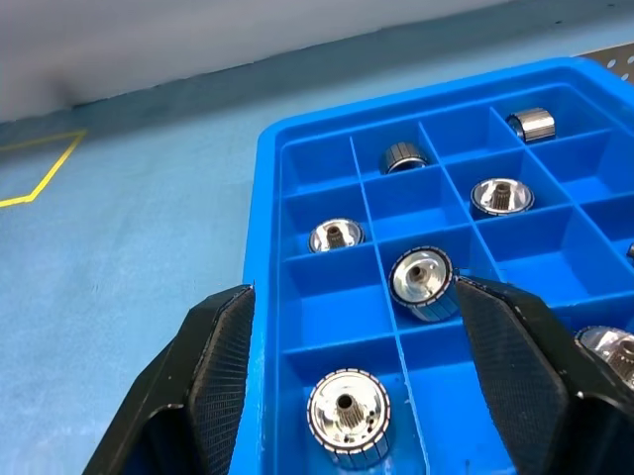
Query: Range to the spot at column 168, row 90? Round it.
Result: 57 cm.
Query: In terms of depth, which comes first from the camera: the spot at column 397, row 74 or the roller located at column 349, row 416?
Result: The roller located at column 349, row 416.
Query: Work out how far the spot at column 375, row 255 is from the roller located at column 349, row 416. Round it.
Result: 8 cm.
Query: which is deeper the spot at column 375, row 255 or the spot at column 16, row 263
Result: The spot at column 16, row 263.
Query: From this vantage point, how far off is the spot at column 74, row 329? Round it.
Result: 27 cm.
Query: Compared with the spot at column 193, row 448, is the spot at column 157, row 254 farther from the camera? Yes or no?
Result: Yes.
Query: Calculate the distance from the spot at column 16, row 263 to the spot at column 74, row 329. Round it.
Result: 13 cm.
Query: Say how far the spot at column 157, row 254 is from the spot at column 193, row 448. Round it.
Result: 27 cm.
